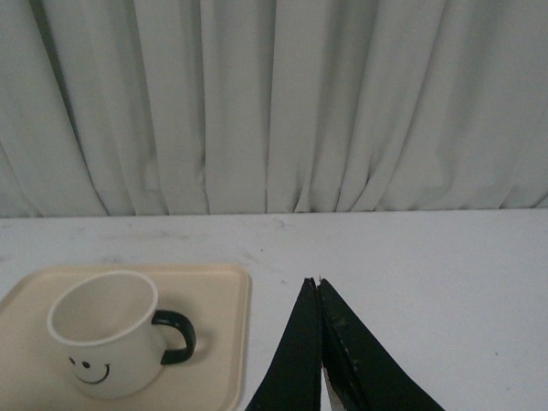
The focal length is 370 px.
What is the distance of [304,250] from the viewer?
55.5cm

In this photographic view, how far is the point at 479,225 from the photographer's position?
0.614m

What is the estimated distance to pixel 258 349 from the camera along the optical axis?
398 mm

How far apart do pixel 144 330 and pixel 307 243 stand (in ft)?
1.010

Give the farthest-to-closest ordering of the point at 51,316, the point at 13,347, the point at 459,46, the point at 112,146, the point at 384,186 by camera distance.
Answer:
the point at 384,186 → the point at 112,146 → the point at 459,46 → the point at 13,347 → the point at 51,316

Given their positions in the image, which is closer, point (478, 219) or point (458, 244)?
point (458, 244)

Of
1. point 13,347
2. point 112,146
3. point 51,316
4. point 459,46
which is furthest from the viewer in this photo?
point 112,146

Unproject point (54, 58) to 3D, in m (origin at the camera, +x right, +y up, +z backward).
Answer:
(-0.301, 0.201, -0.491)

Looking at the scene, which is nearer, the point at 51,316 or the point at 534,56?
the point at 51,316

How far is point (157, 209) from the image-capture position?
0.632m

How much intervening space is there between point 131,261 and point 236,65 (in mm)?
317

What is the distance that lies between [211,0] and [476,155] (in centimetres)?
45.0

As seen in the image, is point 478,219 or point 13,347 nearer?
point 13,347

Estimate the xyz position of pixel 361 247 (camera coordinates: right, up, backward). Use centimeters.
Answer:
(13.4, -6.4, -56.1)

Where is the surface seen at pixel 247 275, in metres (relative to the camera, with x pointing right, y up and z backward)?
(-0.037, -0.095, -0.493)

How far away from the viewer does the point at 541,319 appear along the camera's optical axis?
43.5 cm

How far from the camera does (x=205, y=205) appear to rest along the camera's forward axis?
629 mm

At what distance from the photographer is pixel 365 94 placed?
0.499 metres

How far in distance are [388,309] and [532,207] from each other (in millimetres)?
408

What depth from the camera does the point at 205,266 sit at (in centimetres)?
50.5

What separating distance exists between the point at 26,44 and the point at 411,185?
1.941ft

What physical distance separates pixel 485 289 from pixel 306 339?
1.632 ft

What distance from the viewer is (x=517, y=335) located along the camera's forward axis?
1.364 feet
